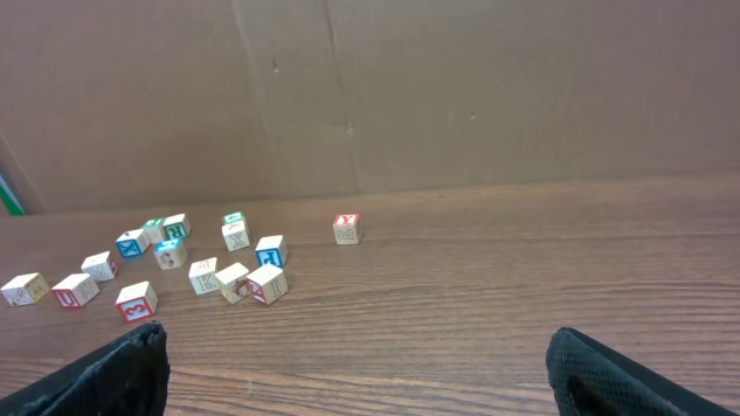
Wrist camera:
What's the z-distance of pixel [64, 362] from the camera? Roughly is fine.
38 cm
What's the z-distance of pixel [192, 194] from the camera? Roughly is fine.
75 cm
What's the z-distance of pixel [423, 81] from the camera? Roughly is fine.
56 cm
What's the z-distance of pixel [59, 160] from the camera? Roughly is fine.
81 cm
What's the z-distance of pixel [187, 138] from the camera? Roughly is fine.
69 cm
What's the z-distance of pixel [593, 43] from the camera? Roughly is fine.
50 cm
